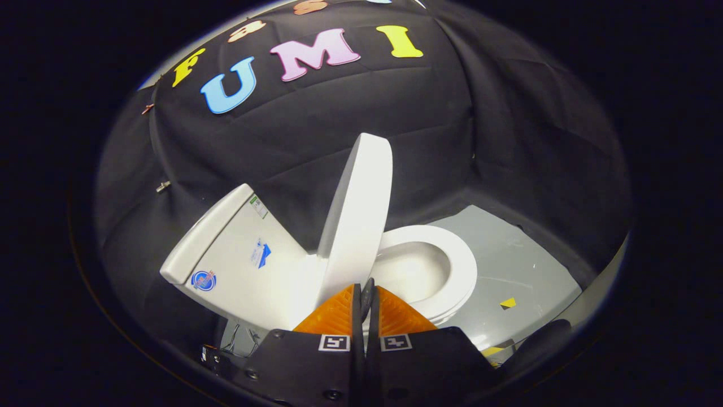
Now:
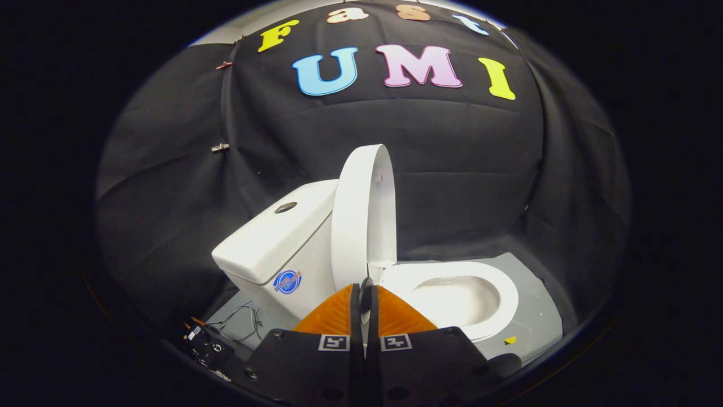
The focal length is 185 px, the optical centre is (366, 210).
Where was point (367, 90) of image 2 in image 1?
[268, 91]
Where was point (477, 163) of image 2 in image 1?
[398, 126]
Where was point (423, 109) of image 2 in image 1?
[323, 91]
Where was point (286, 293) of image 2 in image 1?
[206, 290]
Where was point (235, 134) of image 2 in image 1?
[171, 170]
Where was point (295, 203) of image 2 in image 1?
[206, 215]
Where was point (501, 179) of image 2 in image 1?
[432, 135]
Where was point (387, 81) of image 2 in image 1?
[284, 77]
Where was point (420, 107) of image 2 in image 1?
[320, 90]
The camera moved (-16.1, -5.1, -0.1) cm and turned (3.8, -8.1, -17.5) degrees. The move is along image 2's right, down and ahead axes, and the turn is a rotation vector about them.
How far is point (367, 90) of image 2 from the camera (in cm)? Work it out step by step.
In image 1: (268, 91)
Lens distortion: too large to triangulate
Depth: about 63.9 cm
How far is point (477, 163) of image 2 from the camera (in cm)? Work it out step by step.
In image 1: (398, 126)
Lens distortion: too large to triangulate
Depth: about 74.5 cm
